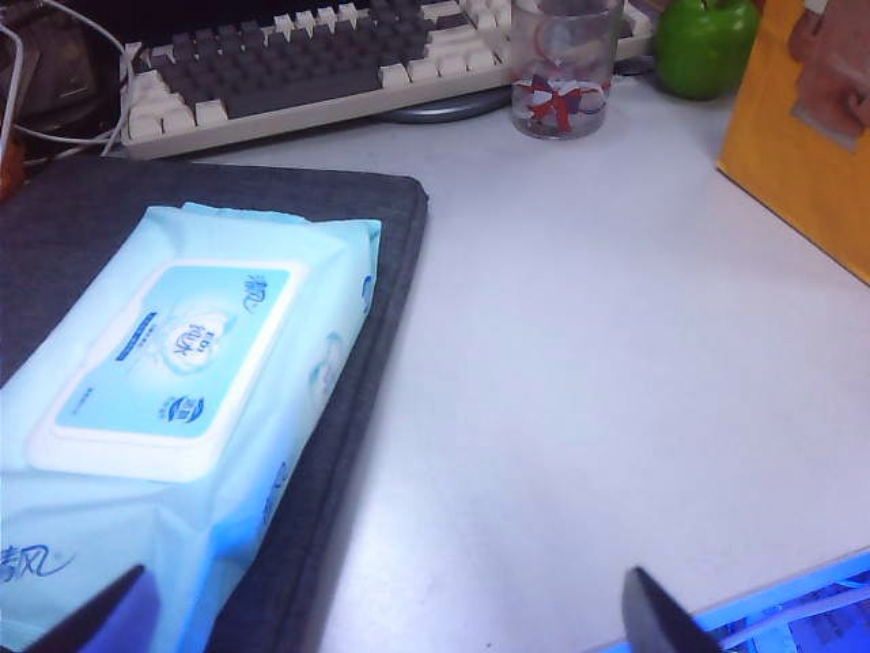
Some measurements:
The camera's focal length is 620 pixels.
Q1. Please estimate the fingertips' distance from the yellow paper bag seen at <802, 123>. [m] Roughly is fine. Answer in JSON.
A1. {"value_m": 0.37}

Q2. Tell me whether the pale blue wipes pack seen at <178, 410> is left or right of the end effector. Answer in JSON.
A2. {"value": "left"}

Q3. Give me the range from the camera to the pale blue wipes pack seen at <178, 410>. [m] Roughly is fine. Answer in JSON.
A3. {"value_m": 0.22}

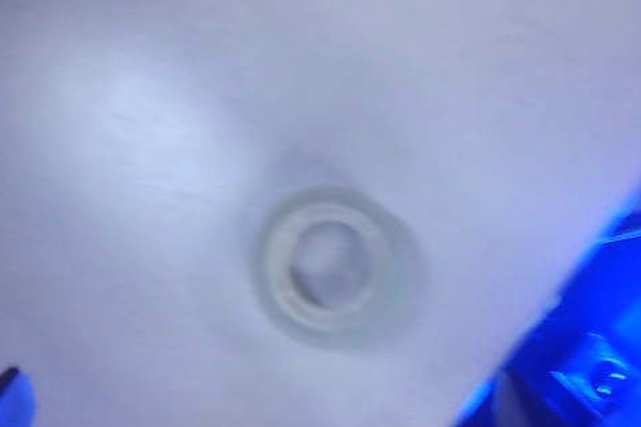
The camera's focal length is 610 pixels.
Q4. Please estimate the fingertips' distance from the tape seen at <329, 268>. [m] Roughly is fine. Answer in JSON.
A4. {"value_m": 0.10}

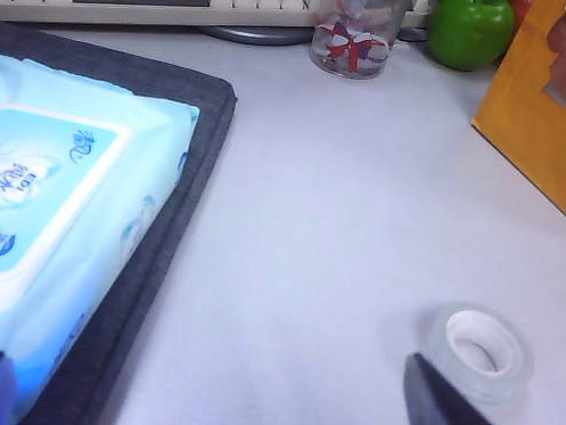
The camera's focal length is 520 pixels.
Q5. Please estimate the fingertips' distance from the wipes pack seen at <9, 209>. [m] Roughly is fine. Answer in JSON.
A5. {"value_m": 0.13}

